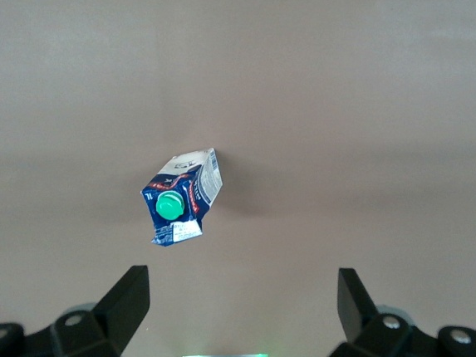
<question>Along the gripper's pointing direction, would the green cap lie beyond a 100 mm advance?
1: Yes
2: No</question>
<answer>1</answer>
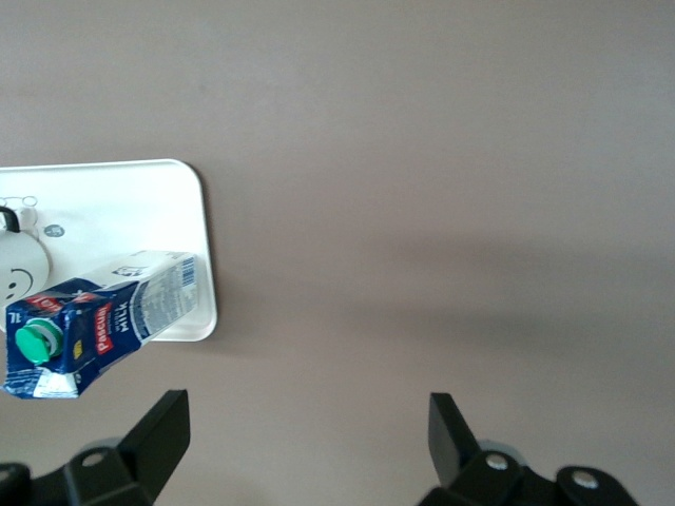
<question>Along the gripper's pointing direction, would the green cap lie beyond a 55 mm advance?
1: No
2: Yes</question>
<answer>2</answer>
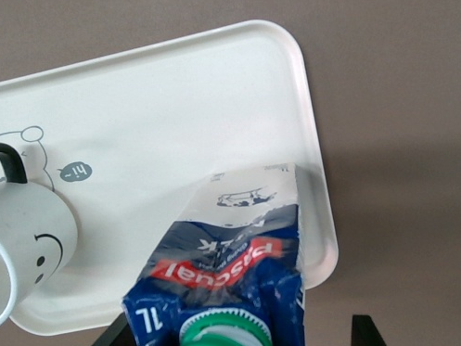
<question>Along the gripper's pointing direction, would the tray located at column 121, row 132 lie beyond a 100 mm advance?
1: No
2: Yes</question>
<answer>2</answer>
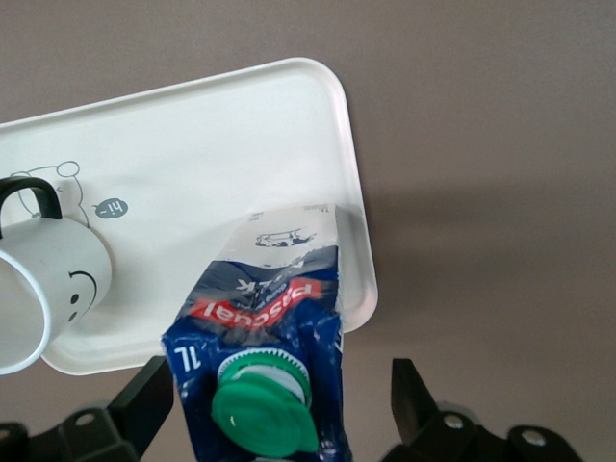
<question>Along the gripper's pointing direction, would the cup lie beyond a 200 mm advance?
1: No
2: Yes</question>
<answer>1</answer>
